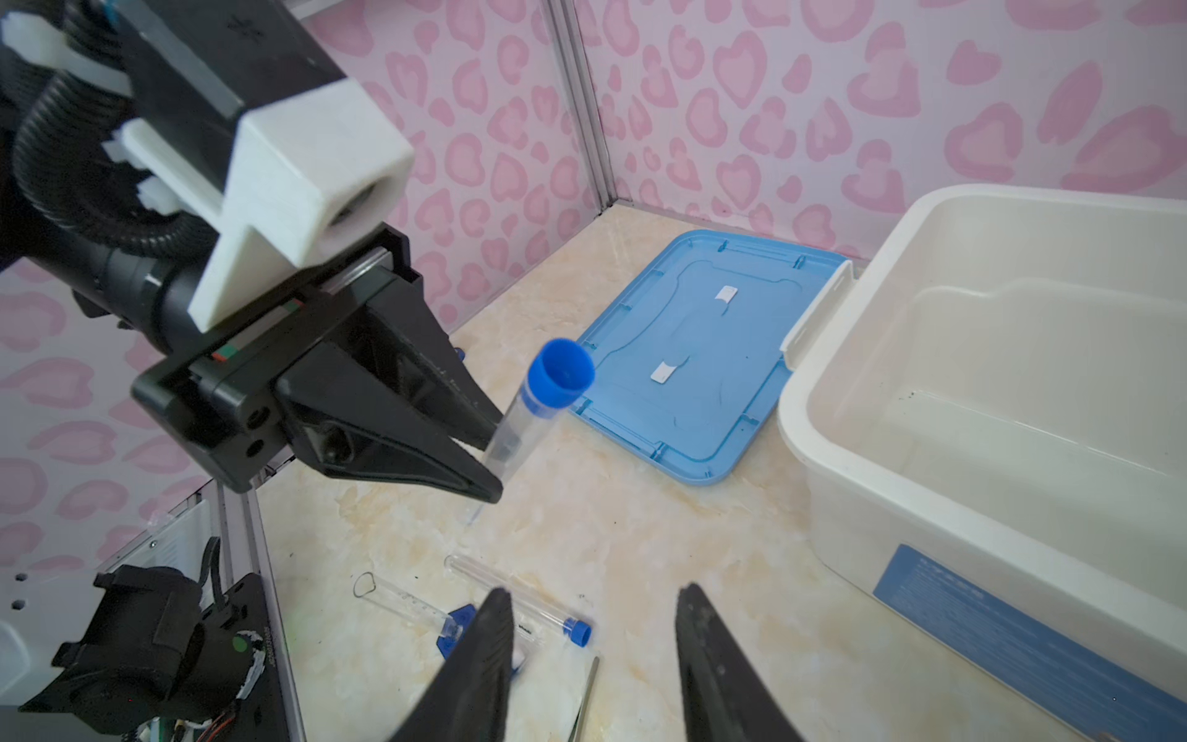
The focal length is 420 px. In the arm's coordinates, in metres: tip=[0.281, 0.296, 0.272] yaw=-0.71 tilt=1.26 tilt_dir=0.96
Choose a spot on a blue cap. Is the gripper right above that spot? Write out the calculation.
Blue cap: pixel (562, 366)
Going straight down, the gripper lands at: (703, 736)
Error right in the image ≈ 0.002 m
Error up in the image ≈ 0.048 m
Image right, in the arm's axes = (cos(yaw), sin(yaw)) = (cos(-0.71), sin(-0.71)) = (0.758, -0.652)
Image up, in the arm's axes = (-sin(yaw), cos(yaw)) = (0.652, 0.758)
Move = error right × image right + error up × image up = 0.002 × (0.758, -0.652) + 0.048 × (0.652, 0.758) = (0.033, 0.035) m
New position = tip + move = (0.281, 0.296) + (0.033, 0.035) = (0.314, 0.331) m
Length of the move = √(0.033² + 0.035²) = 0.048 m
Lined up (within 0.02 m)? 0.048 ≥ 0.02, so no
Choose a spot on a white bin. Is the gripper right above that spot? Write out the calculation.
White bin: pixel (983, 403)
Going straight down, the gripper lands at: (703, 736)
Error right in the image ≈ 0.270 m
Error up in the image ≈ 0.191 m
Image right, in the arm's axes = (cos(yaw), sin(yaw)) = (cos(-0.71), sin(-0.71)) = (0.758, -0.652)
Image up, in the arm's axes = (-sin(yaw), cos(yaw)) = (0.652, 0.758)
Move = error right × image right + error up × image up = 0.270 × (0.758, -0.652) + 0.191 × (0.652, 0.758) = (0.329, -0.031) m
New position = tip + move = (0.281, 0.296) + (0.329, -0.031) = (0.610, 0.265) m
Length of the move = √(0.329² + (-0.031)²) = 0.330 m
Lined up (within 0.02 m)? 0.330 ≥ 0.02, so no
